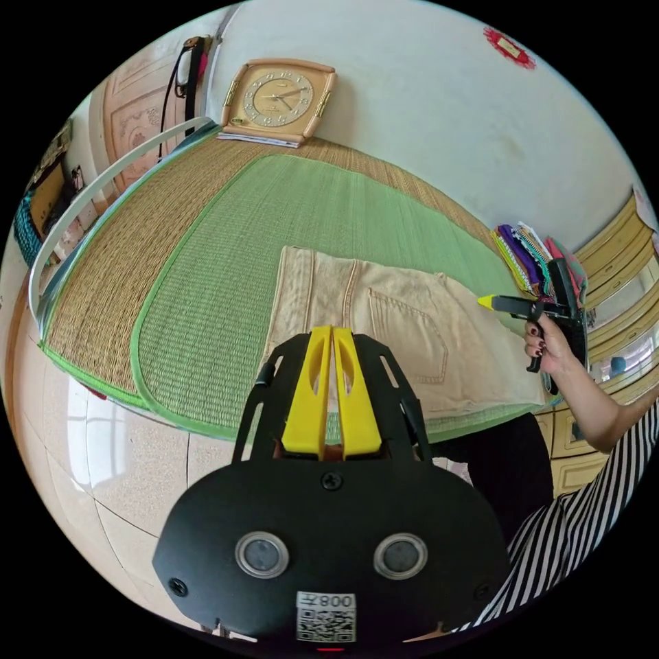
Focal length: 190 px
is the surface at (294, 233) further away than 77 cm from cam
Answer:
no
